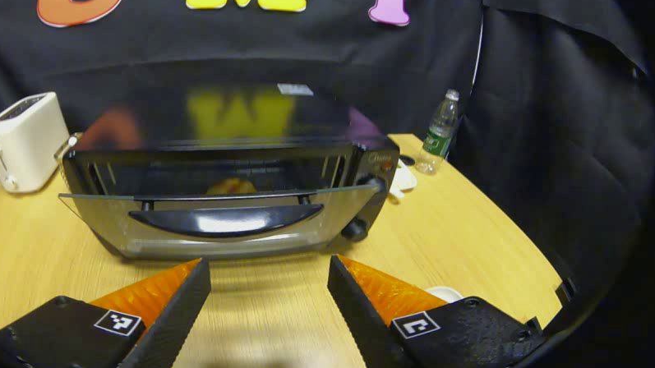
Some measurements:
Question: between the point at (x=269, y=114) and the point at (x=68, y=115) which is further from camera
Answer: the point at (x=68, y=115)

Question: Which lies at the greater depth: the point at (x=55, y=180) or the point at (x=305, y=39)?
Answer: My answer is the point at (x=305, y=39).

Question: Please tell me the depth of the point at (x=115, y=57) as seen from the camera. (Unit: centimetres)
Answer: The point at (x=115, y=57) sits about 42.1 centimetres away.

